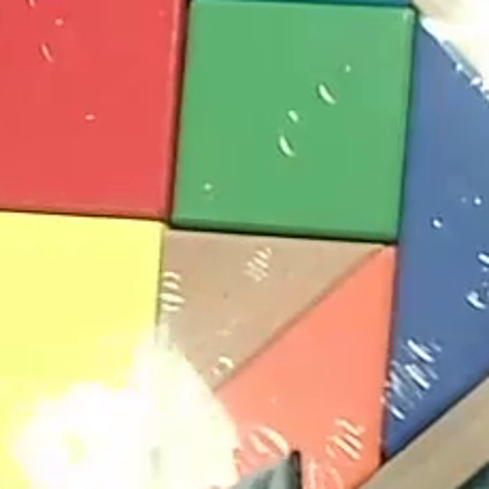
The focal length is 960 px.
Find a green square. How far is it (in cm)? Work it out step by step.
Position in the image: (294, 109)
Edges: (286, 233), (301, 6)
Size in pixels = sqrt((301 - 286)^2 + (233 - 6)^2) = 227 px
True size ≈ 4.5 cm
Distance = focal length * true size / size in pixels = 960 * 4.5 / 227 = 19.0 cm
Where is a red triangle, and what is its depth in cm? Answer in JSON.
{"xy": [35, 98], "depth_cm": 19.8}
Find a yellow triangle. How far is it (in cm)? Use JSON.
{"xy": [11, 322], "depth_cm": 19.7}
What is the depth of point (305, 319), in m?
0.192
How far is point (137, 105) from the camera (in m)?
0.197
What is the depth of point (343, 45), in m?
0.191
